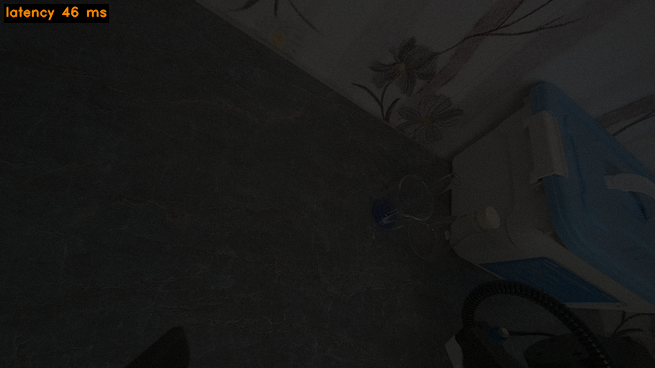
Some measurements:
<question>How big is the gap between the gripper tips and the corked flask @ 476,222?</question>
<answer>318 millimeters</answer>
